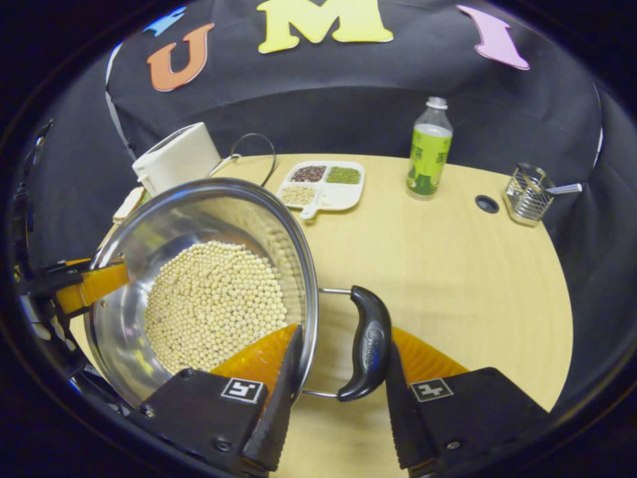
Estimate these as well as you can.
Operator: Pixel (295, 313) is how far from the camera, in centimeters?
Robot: The estimated depth of pixel (295, 313) from the camera is 16.9 cm.
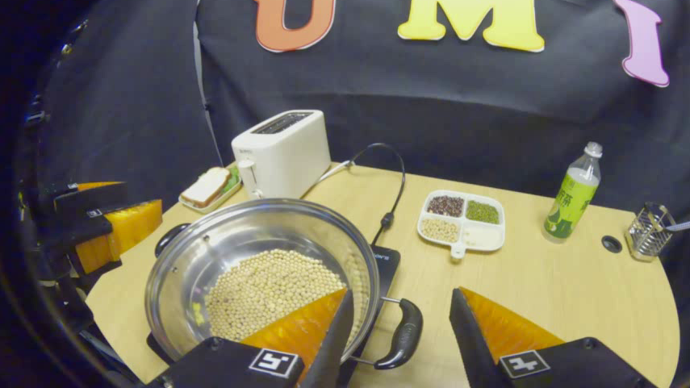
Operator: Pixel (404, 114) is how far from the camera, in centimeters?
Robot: The estimated depth of pixel (404, 114) from the camera is 64.1 cm.
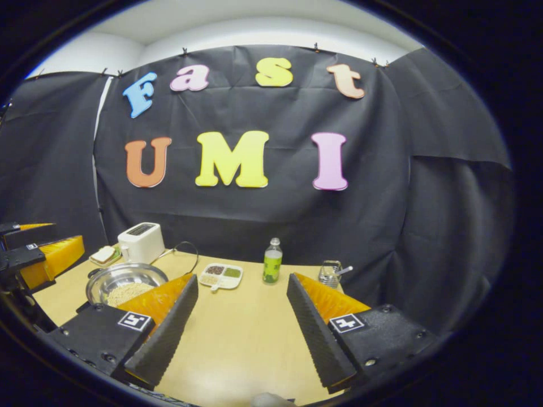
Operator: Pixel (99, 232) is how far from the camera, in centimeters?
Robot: The estimated depth of pixel (99, 232) from the camera is 77.5 cm.
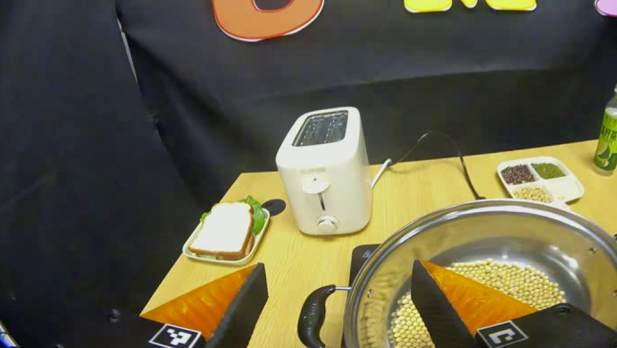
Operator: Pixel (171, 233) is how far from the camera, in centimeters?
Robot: The estimated depth of pixel (171, 233) from the camera is 74.5 cm.
